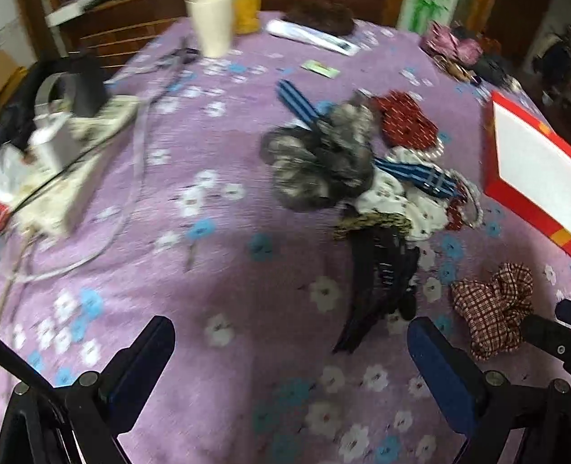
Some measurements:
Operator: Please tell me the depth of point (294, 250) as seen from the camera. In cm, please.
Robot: approx. 21 centimetres
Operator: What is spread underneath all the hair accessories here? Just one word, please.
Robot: Tablecloth
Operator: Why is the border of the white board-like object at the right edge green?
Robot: The border of that white object is actually red-orange, not green.
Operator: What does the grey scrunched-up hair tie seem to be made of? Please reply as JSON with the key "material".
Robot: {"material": "fabric"}
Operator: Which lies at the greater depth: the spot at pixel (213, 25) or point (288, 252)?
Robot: the spot at pixel (213, 25)
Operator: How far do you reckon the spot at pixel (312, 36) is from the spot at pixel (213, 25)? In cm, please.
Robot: approx. 17 centimetres
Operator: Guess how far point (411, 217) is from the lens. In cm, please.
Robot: approx. 21 centimetres
